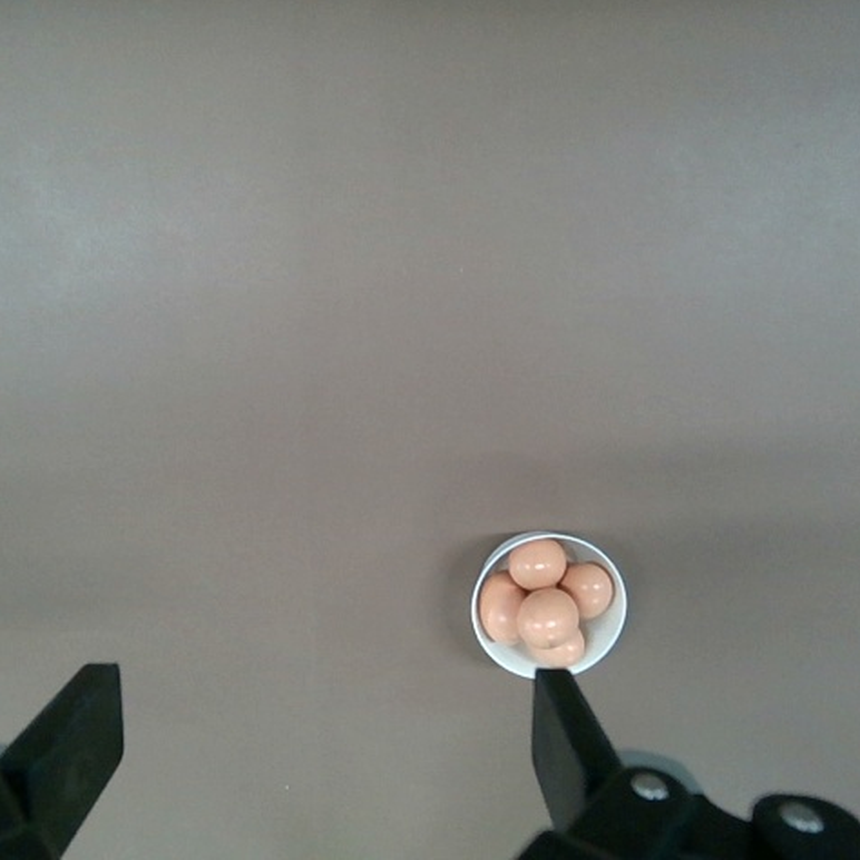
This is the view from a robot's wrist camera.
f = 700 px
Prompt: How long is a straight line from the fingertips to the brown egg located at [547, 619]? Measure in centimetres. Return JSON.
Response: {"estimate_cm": 37.3}

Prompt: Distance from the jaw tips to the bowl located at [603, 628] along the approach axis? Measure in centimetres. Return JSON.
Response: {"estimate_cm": 36.2}

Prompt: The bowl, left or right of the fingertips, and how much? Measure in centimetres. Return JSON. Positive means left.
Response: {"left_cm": -18.7}

